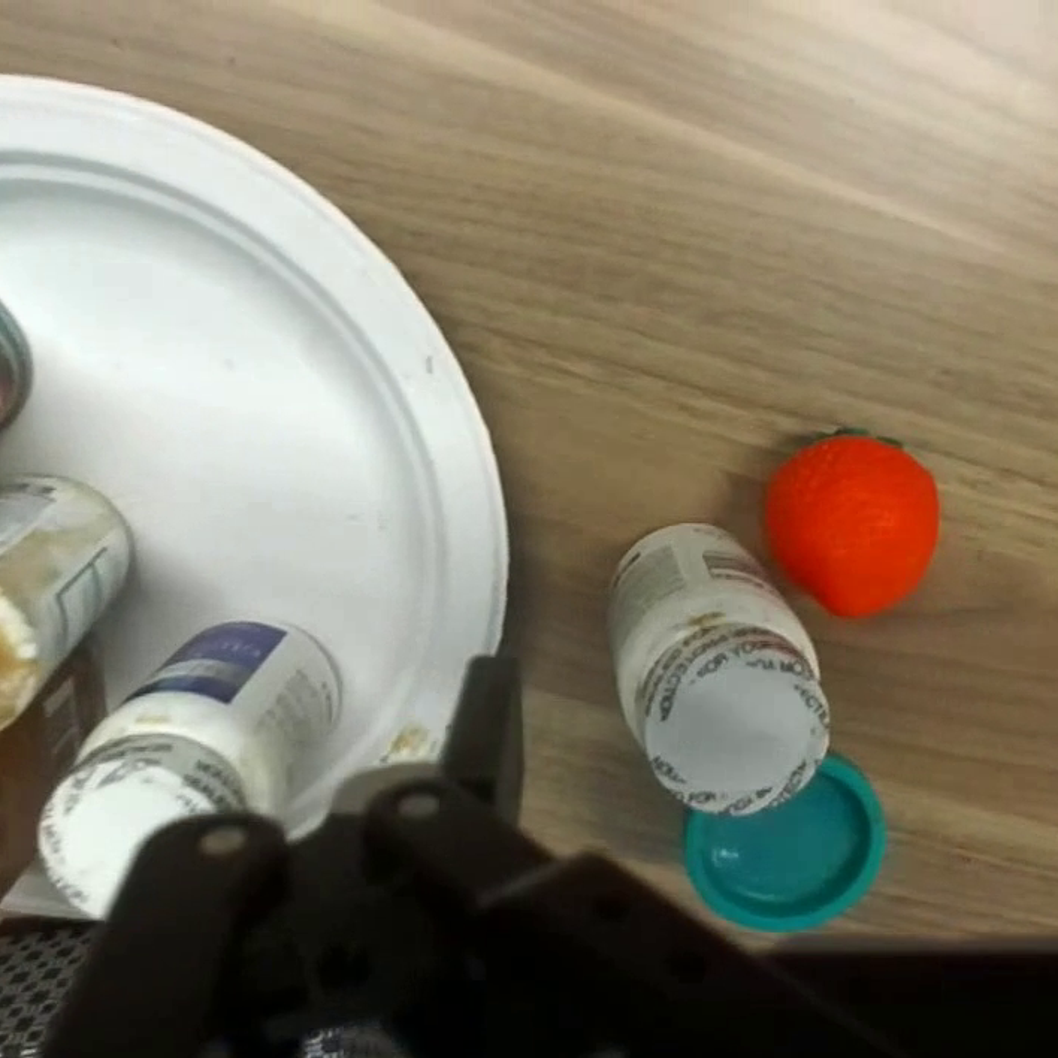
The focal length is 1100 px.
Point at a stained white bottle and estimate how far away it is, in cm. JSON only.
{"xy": [192, 752], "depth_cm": 23.3}
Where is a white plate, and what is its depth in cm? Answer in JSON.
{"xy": [251, 401], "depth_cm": 28.6}
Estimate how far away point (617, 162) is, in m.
0.276
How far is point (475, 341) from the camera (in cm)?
28.7
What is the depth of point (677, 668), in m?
0.230
